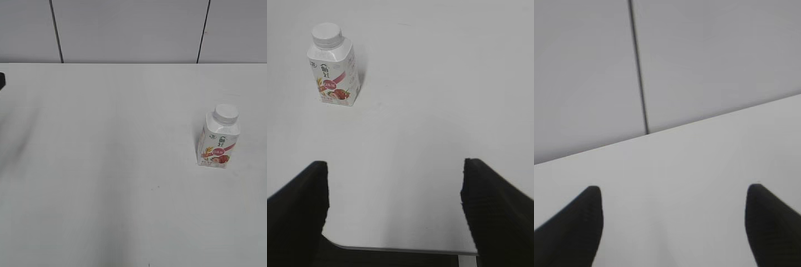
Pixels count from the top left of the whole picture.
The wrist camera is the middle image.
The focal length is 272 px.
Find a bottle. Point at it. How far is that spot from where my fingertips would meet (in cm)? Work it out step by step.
Where the fingertips would meet: pixel (396, 180), depth: about 12.1 cm
Bottle: pixel (332, 73), depth: about 38.5 cm
Forward = object depth - fingertip depth = 38.5 - 12.1 = 26.4 cm
Right of the fingertips: about -9.3 cm
Down from the fingertips: about -9.6 cm
Distance = sqrt(forward^2 + right^2 + down^2) = sqrt(26.4^2 + (-9.3)^2 + (-9.6)^2) = 29.6 cm
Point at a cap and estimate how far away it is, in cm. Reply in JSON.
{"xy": [326, 34], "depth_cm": 36.0}
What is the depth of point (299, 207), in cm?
9.0
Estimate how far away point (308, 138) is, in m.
0.418
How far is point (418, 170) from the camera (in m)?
0.381
